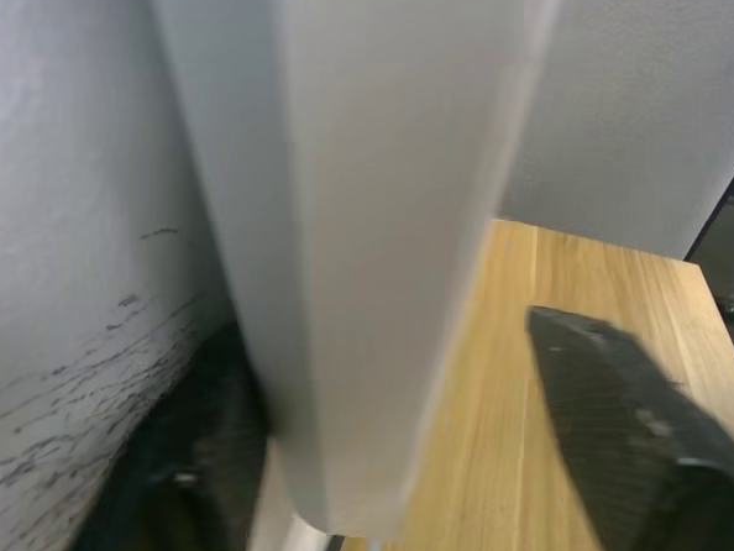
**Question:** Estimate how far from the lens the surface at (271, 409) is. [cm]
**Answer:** Depth: 7.7 cm.

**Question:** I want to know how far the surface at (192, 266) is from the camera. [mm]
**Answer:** 73 mm, roughly.

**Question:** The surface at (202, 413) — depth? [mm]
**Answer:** The camera is 63 mm from the surface at (202, 413).

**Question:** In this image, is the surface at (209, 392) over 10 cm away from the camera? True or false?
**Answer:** false

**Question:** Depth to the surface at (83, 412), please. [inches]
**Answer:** Maybe 2.5 in.

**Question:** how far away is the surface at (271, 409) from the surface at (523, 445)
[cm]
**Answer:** approx 29.7 cm

